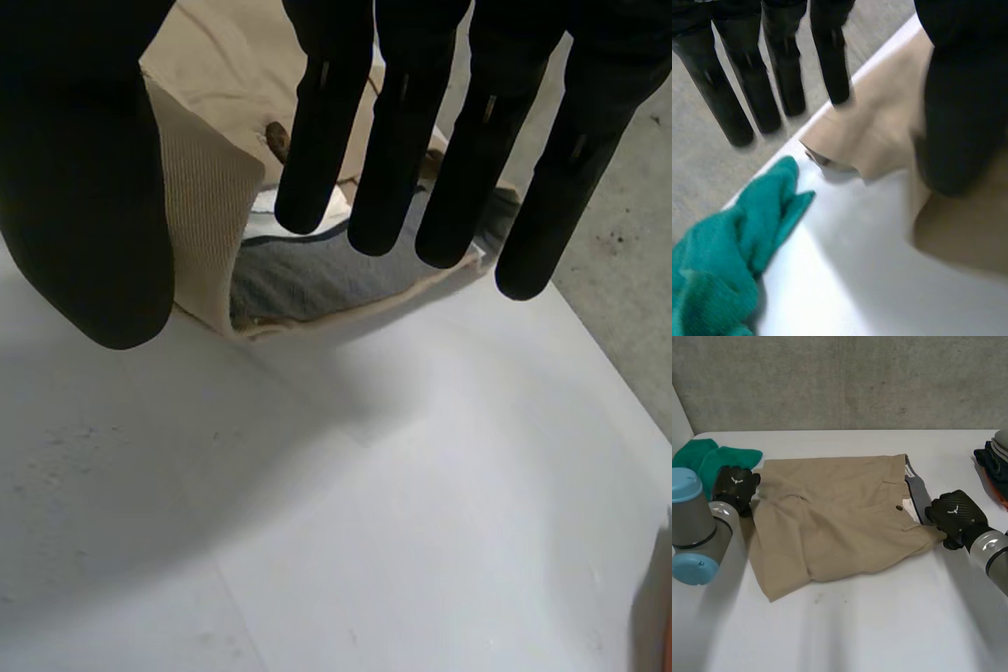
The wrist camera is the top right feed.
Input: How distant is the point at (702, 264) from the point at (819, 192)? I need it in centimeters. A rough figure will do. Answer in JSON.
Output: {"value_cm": 12}
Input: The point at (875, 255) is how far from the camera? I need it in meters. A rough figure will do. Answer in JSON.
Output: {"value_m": 0.17}
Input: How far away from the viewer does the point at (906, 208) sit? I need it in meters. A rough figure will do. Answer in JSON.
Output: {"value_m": 0.18}
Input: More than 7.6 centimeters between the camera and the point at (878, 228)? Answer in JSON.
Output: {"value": true}
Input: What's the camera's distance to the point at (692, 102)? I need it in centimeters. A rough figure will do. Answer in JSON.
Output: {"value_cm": 50}
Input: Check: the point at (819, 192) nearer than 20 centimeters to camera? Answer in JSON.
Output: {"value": false}
